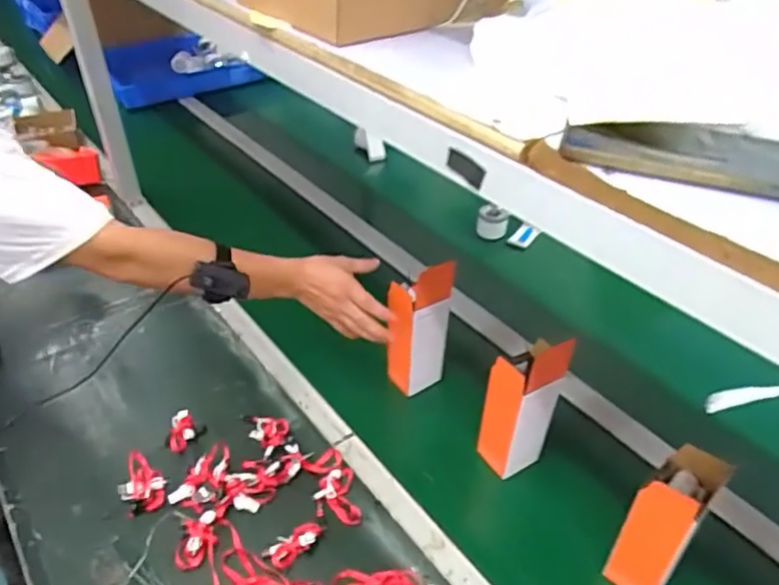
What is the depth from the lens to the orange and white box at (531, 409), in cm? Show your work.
Opposite edges: (541, 339), (497, 476)
Actual size across the view ≈ 18.6 cm
Apparent size = √((541 - 497)² + (476 - 339)²) = 144 px
Focal length ≈ 620 px
Depth = focal length · actual size / apparent size = 620 · 18.6 / 144 = 80.1 cm
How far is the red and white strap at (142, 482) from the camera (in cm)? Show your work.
Opposite edges: (135, 451), (135, 514)
Actual size across the view ≈ 8.7 cm
Apparent size = 514 - 451 = 63 px
Depth = focal length · actual size / apparent size = 620 · 8.7 / 63 = 85.6 cm
